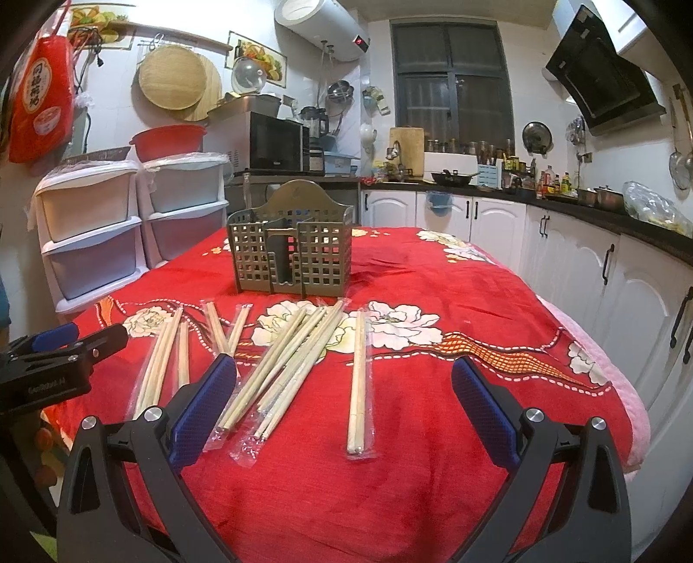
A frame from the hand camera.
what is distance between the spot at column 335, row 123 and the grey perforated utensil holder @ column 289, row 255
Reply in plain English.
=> Taking depth into account, the spot at column 335, row 123 and the grey perforated utensil holder @ column 289, row 255 are 2.131 m apart.
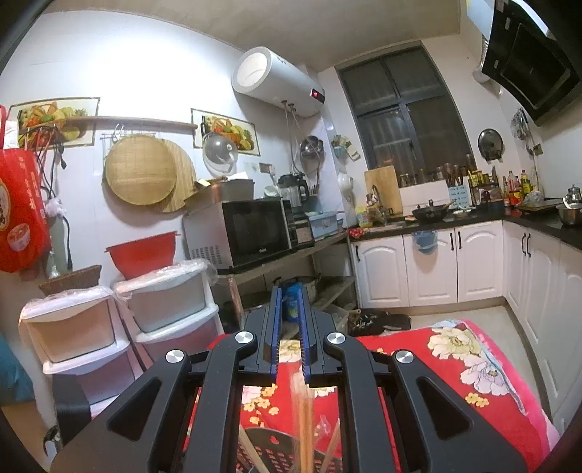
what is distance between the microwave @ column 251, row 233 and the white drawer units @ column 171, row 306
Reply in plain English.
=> Taking depth into account, the microwave @ column 251, row 233 and the white drawer units @ column 171, row 306 are 0.448 m apart.
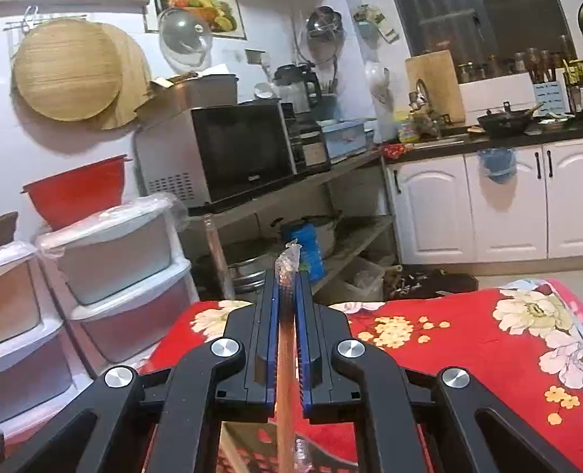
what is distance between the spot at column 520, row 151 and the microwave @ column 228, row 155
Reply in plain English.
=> Taking depth into account, the spot at column 520, row 151 and the microwave @ column 228, row 155 are 1.311 m apart.
